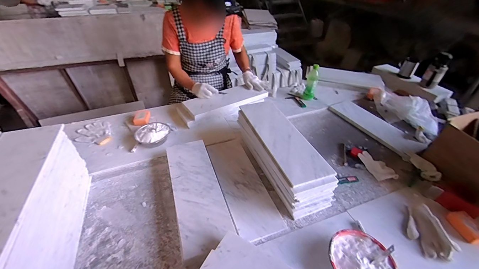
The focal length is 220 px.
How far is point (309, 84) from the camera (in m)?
1.264
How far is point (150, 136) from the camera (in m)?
0.979
